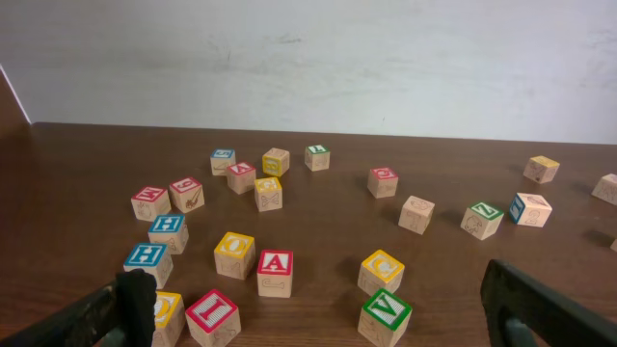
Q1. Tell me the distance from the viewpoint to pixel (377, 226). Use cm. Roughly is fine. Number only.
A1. 38

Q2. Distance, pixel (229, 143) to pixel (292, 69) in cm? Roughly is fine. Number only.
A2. 18

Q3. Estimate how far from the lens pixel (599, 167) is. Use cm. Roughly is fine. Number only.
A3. 55

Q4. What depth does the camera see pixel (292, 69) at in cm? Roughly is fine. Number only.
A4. 57

